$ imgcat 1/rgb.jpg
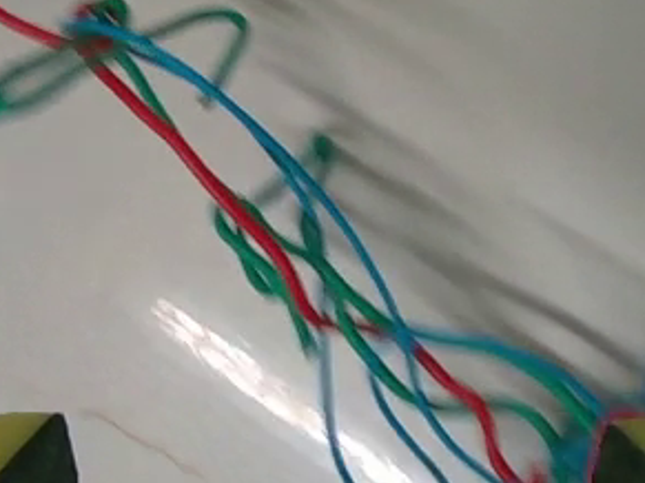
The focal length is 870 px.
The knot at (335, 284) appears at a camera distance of 21.7 centimeters.
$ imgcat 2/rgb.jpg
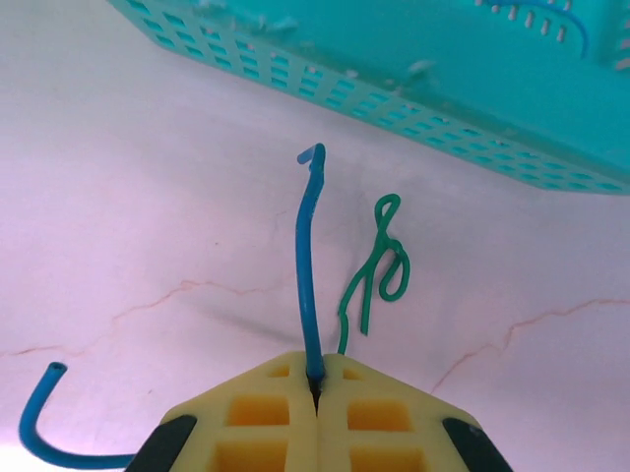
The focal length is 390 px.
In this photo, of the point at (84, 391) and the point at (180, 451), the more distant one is the point at (84, 391).
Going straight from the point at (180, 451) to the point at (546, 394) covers 17.1 centimeters.
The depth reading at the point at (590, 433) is 17.0 centimeters.
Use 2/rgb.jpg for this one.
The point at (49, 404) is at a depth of 13.7 centimeters.
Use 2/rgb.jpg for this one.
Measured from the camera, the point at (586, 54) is 18.0 centimeters away.
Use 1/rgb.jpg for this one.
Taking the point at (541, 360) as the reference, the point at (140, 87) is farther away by 3.6 centimeters.
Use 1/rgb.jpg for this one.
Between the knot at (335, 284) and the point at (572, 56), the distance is 7.8 centimeters.
